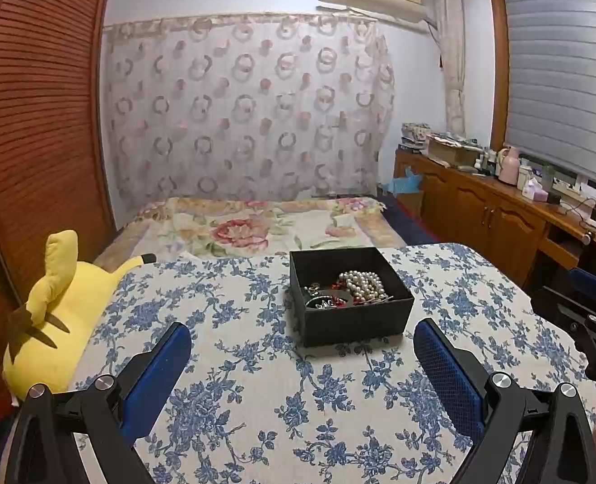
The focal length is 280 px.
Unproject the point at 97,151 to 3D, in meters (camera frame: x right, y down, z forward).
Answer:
(-0.918, -0.413, 0.976)

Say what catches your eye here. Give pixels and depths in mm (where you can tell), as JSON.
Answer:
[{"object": "wooden wardrobe", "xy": [33, 118]}, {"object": "yellow plush toy", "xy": [55, 312]}, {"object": "black open box", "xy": [351, 319], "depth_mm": 289}, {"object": "blue floral cloth", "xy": [258, 388], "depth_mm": 249}, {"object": "white pearl string", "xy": [364, 285]}, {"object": "floral cover", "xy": [254, 227], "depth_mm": 1274}]

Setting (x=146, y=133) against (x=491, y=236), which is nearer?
(x=491, y=236)

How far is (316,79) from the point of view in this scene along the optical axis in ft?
6.19

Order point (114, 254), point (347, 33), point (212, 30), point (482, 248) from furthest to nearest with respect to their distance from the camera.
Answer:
point (347, 33), point (212, 30), point (482, 248), point (114, 254)

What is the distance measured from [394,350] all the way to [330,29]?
2.29 metres

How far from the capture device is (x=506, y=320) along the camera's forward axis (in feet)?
1.05

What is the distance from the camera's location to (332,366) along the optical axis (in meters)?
0.28

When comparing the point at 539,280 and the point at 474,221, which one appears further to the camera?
the point at 474,221

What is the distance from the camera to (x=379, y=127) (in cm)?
211.3

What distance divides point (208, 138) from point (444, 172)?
174.0cm

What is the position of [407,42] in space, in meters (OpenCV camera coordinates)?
(0.949, -1.750, 1.821)

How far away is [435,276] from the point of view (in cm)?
43.4

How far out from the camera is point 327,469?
17.2 cm

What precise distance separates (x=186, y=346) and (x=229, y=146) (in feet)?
6.93

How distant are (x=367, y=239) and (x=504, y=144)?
57.45 inches

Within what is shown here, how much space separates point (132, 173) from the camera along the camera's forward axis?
6.296 ft

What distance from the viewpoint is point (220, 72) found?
173.3 cm
